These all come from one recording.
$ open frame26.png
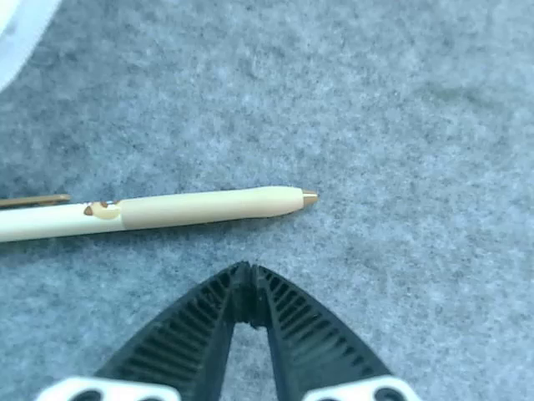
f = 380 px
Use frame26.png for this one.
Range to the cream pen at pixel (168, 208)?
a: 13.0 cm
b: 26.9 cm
a
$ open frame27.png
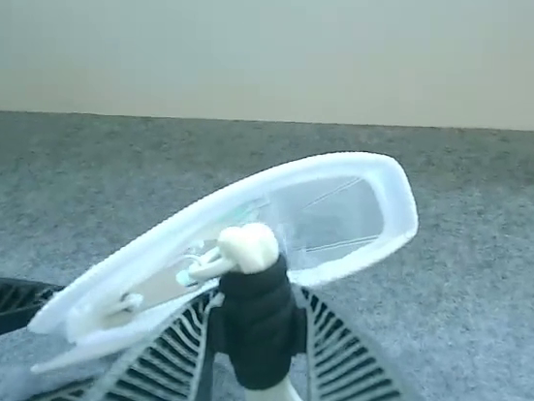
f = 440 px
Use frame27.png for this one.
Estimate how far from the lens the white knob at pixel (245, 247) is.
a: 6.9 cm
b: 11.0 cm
b
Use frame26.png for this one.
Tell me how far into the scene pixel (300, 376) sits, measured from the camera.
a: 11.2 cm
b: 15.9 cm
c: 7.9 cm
c
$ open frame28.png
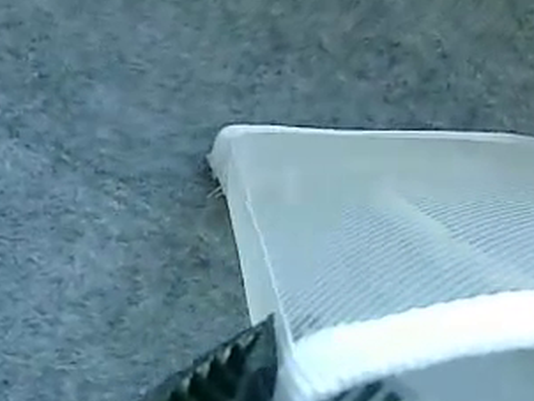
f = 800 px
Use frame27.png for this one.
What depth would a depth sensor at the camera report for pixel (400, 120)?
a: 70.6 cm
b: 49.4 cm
b
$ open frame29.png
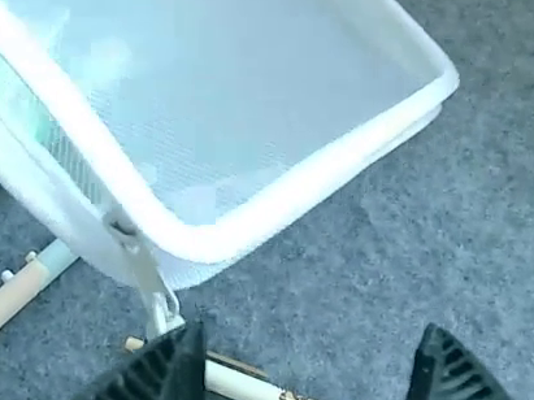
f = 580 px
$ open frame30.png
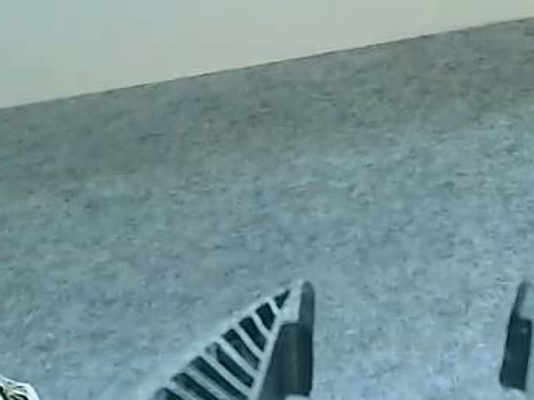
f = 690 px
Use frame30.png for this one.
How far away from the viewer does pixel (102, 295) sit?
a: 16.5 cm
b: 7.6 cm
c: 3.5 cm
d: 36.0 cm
d
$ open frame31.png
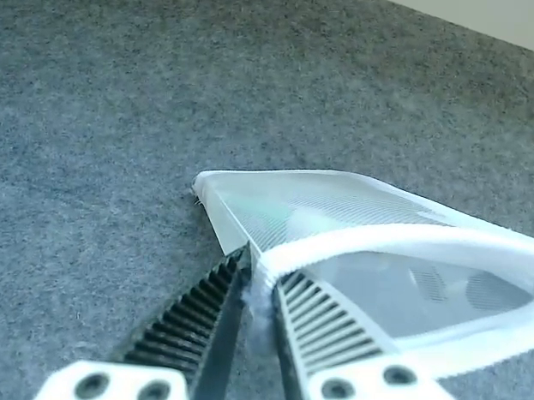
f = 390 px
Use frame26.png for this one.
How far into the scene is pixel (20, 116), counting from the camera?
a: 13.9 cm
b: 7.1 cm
a
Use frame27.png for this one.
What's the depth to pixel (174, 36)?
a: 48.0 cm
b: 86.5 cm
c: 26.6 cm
a
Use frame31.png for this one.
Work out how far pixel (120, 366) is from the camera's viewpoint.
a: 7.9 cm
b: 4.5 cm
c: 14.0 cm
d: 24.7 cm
a
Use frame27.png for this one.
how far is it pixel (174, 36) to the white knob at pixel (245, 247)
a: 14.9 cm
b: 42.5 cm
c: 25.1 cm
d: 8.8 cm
b
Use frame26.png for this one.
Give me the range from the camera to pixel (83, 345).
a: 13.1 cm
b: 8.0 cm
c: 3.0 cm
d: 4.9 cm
a
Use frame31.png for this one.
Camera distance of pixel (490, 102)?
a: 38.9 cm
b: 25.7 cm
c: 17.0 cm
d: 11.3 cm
a
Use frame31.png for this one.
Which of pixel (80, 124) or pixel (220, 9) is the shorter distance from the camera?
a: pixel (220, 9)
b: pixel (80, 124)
b
